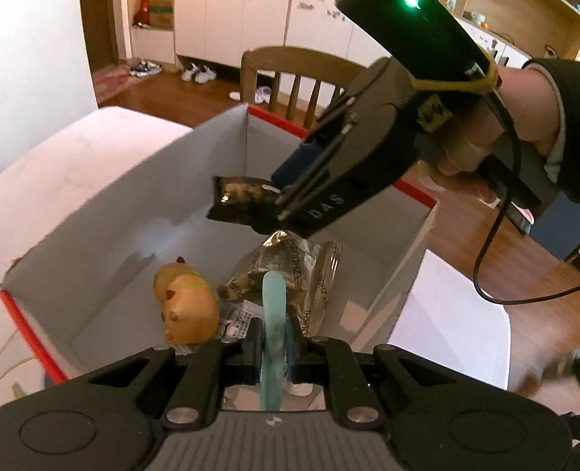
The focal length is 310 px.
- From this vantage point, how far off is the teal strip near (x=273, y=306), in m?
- It's roughly 0.125 m from the lens.
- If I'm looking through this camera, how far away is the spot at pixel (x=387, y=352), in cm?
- The spot at pixel (x=387, y=352) sits about 8.7 cm away.
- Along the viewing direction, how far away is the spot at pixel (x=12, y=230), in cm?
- Approximately 27.0 cm.
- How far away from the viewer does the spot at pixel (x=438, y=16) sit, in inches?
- Its depth is about 3.8 in.
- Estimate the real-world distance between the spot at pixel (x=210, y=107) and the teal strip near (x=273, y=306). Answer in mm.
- Around 2086 mm.
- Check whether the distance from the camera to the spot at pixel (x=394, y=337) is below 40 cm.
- yep
